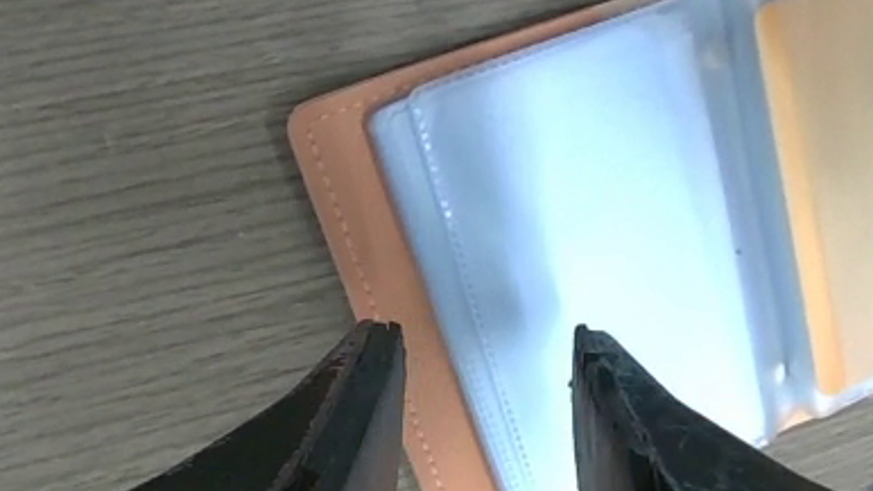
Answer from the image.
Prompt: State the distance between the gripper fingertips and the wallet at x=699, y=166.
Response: Approx. 5.8 cm

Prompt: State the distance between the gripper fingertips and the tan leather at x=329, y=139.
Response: Approx. 4.7 cm

